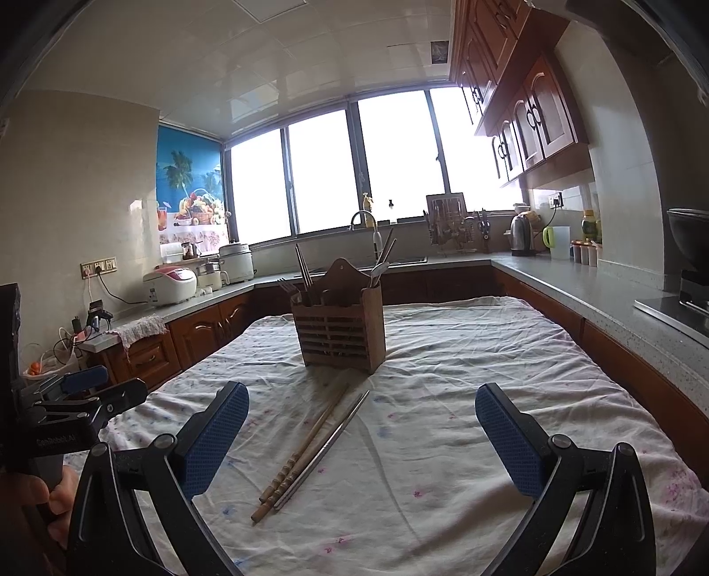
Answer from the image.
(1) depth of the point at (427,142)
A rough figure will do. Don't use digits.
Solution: One thousand eight hundred ninety-two millimetres.
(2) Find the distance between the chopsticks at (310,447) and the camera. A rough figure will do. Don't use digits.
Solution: Two hundred seventy-four millimetres.
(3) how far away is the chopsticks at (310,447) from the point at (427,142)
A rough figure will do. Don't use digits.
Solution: Two thousand two hundred sixty-eight millimetres.
